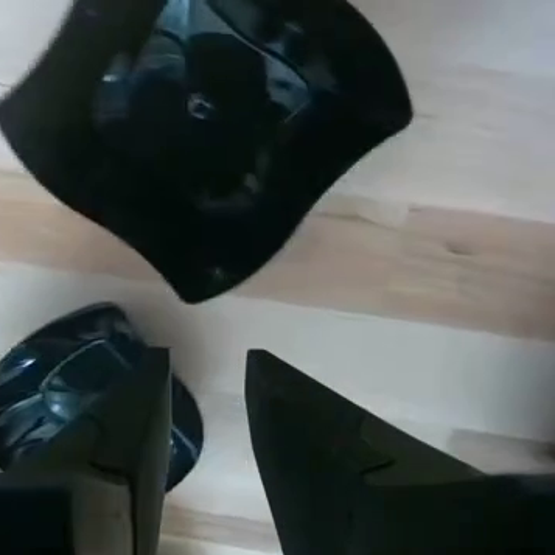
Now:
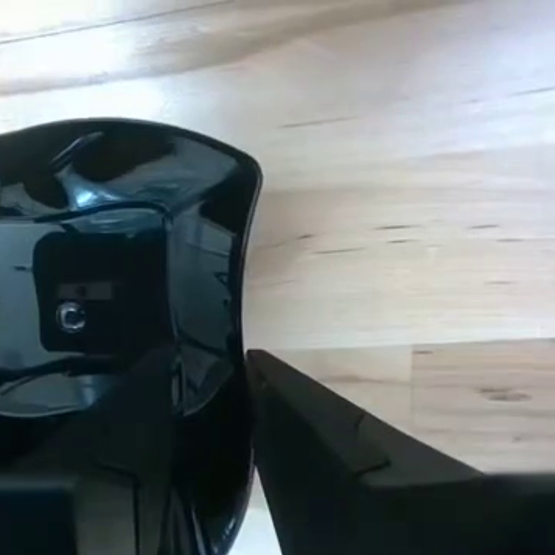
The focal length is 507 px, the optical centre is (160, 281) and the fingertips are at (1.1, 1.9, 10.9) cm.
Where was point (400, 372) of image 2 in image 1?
[393, 221]
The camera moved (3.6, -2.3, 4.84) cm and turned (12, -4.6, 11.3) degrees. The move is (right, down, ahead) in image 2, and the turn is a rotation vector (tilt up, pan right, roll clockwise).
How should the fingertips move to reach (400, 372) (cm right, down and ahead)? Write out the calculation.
Same point in image 1: (393, 221)
Lens distortion: small
With the camera's turn undone = (393, 221) rotated by (-12, 4.6, -11.3) degrees = (434, 277)
Shift in y = 277 − 372 = -95 px
Pixels from centre = 277 − 281 = -4 px
Depth = (focal length × move down − pixels from centre × move ahead) / shift = (507 × (-2.3) − (-4) × 4.84) / (-95) = (-1166.1 − (-19.36)) / (-95) = -1146.74 / (-95) = 12.1 cm
Right of the camera = (x − centre x) × depth / focal length = (400 − 160) × 12.1 / 507 = 5.7 cm
Down from the camera = (y − centre y) × depth / focal length = (372 − 281) × 12.1 / 507 = 2.2 cm
Offset = (right, down, depth) − fingertips = (5.7, 2.2, 12.1) − (1.1, 1.9, 10.9) = (4.6, 0.3, 1.2) cm
Is that point where the fingertips would close? maybe
